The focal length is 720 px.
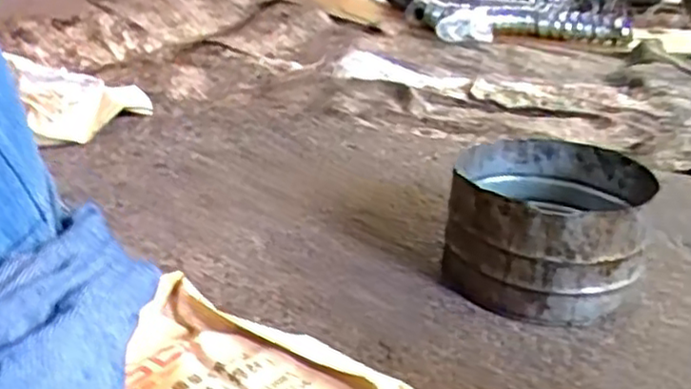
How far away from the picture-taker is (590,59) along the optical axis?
270.9 cm

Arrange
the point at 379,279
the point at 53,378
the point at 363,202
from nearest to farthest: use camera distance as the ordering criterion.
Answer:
the point at 53,378
the point at 379,279
the point at 363,202

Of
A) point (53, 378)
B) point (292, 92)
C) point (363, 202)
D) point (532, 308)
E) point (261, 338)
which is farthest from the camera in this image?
point (292, 92)

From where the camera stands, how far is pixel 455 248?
34.70 inches

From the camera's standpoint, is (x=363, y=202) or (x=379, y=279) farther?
(x=363, y=202)

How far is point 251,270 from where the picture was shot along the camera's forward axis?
94.6cm

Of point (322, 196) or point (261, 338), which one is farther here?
point (322, 196)

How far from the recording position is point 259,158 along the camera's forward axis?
1334 millimetres

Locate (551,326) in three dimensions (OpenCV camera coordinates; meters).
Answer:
(0.245, 0.157, 0.850)

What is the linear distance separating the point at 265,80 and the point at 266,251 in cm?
177.2

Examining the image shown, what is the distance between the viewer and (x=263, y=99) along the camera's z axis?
8.397 ft

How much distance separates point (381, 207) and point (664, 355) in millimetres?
469

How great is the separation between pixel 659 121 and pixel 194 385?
72.24 inches

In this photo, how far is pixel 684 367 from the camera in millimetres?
797

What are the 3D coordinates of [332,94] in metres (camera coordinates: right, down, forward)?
(-0.042, -0.323, 2.323)

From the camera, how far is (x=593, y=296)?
2.716ft

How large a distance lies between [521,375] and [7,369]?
0.643 m

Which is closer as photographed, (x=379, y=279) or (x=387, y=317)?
(x=387, y=317)

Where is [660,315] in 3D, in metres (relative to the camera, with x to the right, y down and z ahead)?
(0.391, 0.150, 0.889)

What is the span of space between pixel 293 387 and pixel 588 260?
374mm

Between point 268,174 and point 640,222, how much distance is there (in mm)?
672

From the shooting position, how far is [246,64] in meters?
2.760

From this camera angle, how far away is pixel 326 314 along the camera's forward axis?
0.848m
